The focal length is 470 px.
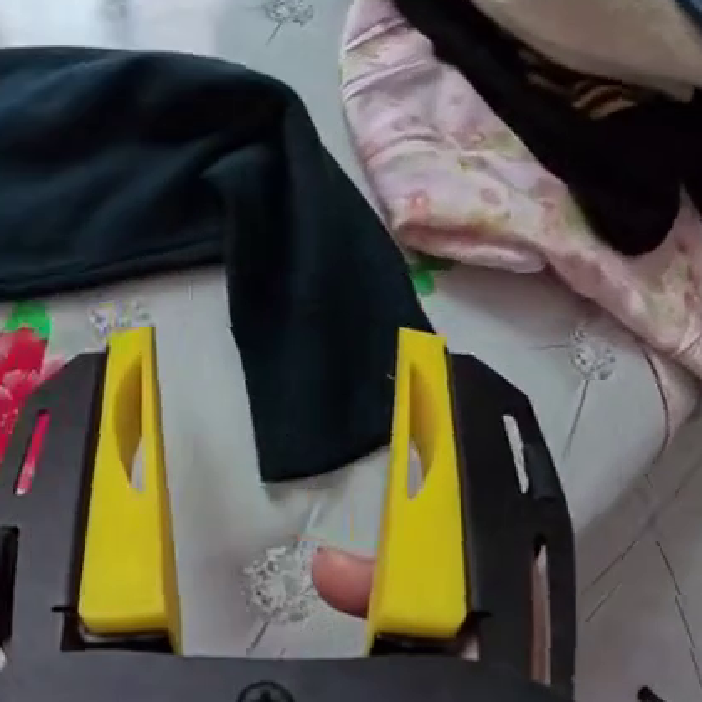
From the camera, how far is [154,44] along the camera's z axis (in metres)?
0.292

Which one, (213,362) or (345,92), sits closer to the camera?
(213,362)

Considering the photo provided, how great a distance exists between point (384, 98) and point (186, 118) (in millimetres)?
135

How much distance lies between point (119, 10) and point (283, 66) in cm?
15.8

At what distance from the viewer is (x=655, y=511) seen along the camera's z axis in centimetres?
28.1

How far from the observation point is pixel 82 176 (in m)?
0.250

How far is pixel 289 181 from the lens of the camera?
0.267 meters

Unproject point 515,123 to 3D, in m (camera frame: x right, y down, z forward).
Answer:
(0.123, -0.159, 0.310)

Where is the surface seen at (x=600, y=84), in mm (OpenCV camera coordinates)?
(184, -180, 282)

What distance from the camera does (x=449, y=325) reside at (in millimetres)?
273

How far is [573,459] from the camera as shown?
0.877ft

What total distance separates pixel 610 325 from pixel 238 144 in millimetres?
269

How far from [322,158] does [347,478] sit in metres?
0.188

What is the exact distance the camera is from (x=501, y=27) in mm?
296

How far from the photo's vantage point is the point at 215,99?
0.263 meters

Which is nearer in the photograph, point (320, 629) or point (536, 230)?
point (320, 629)

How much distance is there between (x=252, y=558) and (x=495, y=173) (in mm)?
271

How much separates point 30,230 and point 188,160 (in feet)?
0.354

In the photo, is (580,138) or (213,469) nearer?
(213,469)

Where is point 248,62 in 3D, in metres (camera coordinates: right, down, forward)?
(-0.066, -0.211, 0.301)

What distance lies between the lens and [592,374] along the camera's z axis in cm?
28.5
